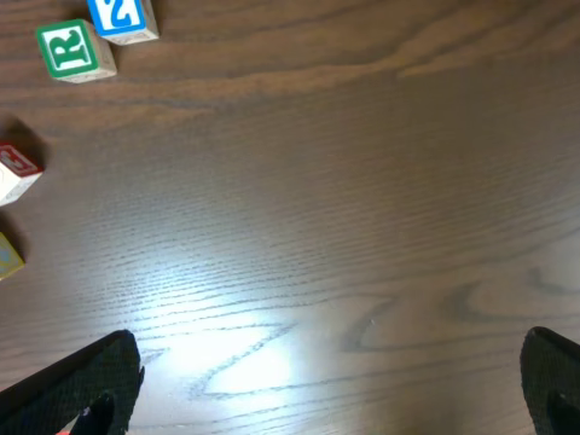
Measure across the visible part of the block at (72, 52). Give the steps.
Physical size: about 3.7 cm
Opposite edges: (45, 61), (106, 42)
Apparent size = sqrt((106 - 45)^2 + (61 - 42)^2) = 64 px
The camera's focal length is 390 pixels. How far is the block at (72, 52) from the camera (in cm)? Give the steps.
Distance = focal length * physical size / apparent size = 390 * 3.7 / 64 = 22.5 cm
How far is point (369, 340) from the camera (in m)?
0.344
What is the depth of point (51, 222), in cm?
28.8
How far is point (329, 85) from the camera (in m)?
0.289
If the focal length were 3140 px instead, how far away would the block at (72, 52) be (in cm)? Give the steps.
Distance = focal length * physical size / apparent size = 3140 * 3.7 / 64 = 181.5 cm
